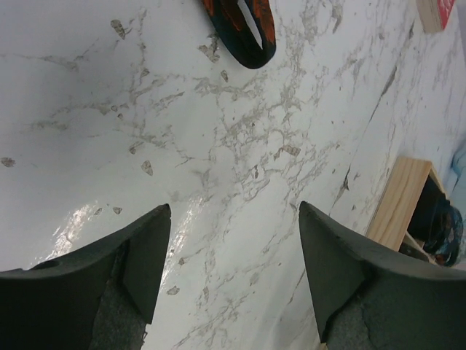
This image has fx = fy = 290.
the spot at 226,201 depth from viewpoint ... 24.4cm.
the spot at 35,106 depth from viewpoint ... 14.7cm.
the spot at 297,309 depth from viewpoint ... 35.6cm.
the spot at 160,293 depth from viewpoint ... 22.1cm.
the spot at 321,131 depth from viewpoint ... 30.9cm.
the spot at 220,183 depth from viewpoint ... 23.6cm.
